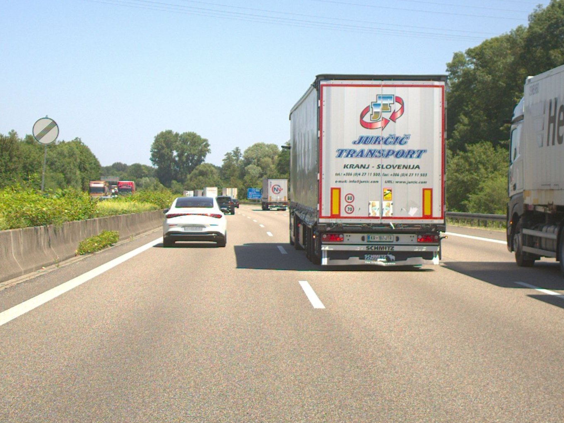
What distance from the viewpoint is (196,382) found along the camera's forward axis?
11.7m

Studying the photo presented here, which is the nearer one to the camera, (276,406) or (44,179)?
(276,406)

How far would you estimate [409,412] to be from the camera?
10.2 meters

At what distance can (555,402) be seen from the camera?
10.5m

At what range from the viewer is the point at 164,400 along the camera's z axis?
1052 centimetres

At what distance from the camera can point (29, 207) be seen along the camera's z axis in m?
27.8

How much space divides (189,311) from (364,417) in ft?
29.7

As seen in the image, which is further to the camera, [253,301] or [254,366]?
[253,301]

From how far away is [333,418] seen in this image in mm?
9818

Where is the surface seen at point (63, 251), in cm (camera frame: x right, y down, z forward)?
(-478, 86, 3101)

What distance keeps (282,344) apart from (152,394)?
3.75 metres

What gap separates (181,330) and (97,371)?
3.79 metres

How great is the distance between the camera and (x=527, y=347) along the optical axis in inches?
571

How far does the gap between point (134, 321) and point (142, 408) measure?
22.6ft

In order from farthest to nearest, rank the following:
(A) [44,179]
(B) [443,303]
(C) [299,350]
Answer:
(A) [44,179]
(B) [443,303]
(C) [299,350]

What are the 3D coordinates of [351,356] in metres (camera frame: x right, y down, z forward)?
(0.66, 1.37, 13.58)

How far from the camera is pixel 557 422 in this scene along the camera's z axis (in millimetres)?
9866

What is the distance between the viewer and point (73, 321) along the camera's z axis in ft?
55.9

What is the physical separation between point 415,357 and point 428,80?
14322 mm

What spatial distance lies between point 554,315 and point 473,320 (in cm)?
133

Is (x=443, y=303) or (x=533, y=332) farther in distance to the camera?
(x=443, y=303)

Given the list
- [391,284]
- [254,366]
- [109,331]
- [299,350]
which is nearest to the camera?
[254,366]

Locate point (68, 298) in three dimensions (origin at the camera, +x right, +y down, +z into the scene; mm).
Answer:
(-3079, 1246, 20431)
